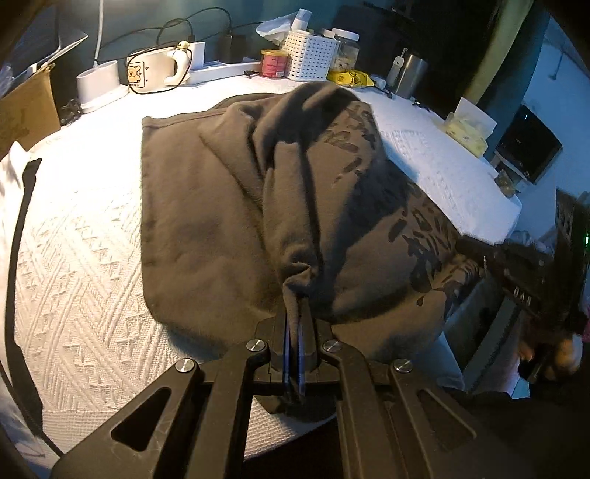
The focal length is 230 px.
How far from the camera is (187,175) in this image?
17.0 centimetres

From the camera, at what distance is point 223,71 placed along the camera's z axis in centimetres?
34.1

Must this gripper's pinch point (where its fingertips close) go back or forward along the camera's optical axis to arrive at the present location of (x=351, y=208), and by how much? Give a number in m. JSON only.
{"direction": "forward", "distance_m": 0.027}

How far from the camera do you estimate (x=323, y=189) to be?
0.158 m

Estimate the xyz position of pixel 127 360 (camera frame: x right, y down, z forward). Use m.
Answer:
(-0.101, 0.071, 0.097)

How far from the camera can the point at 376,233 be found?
163 mm

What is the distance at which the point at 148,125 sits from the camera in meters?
0.193

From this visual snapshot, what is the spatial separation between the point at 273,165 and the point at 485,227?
0.300 m

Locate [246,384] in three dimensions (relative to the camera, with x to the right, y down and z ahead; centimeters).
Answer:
(-1.5, 4.4, 6.1)

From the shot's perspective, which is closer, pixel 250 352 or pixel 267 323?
pixel 250 352

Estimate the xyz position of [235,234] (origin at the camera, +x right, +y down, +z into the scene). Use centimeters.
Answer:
(-3.9, -0.7, 15.0)

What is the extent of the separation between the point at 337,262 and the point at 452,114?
611mm

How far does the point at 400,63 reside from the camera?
443 mm

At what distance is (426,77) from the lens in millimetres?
474

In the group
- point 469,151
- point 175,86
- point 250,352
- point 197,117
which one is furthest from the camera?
point 469,151

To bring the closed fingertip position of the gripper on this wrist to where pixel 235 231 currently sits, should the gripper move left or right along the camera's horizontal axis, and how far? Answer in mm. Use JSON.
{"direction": "left", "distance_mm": 39}

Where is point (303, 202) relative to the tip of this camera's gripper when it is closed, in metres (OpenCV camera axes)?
(0.007, -0.062, 0.017)

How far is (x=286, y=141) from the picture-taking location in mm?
175

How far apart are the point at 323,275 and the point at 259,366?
73mm

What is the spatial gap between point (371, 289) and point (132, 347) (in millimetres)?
157

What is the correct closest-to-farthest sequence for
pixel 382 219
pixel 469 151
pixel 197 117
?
pixel 382 219
pixel 197 117
pixel 469 151

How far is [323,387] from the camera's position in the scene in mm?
65

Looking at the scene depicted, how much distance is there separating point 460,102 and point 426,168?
0.355 m

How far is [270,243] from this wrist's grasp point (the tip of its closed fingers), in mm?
39

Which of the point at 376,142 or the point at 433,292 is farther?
the point at 376,142

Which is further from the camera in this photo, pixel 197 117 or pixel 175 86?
pixel 175 86

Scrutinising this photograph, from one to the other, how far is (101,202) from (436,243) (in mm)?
313
